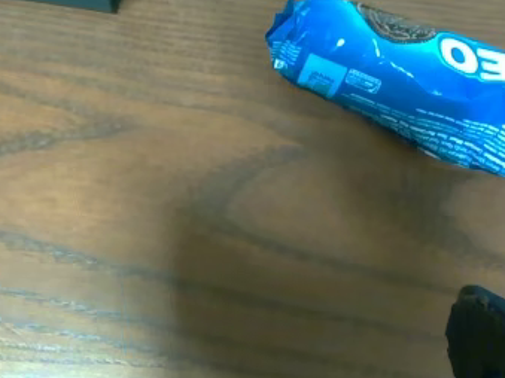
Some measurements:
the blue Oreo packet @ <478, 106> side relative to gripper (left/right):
right
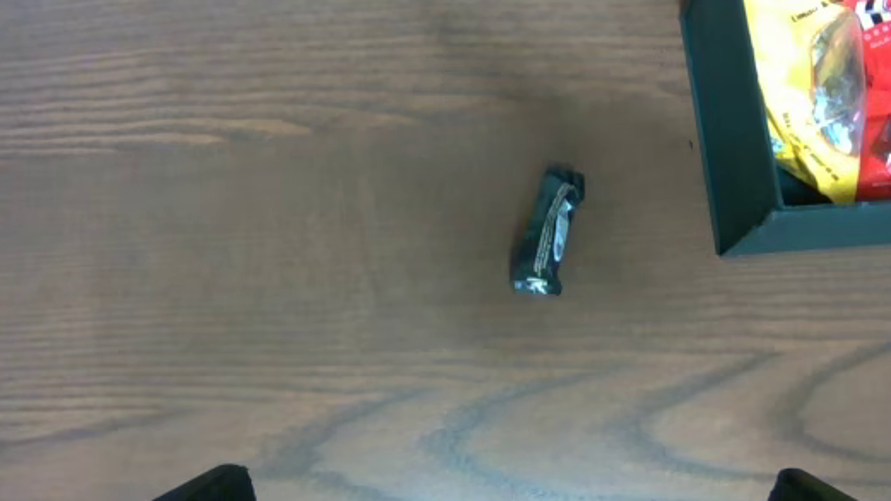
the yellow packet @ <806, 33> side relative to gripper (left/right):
right
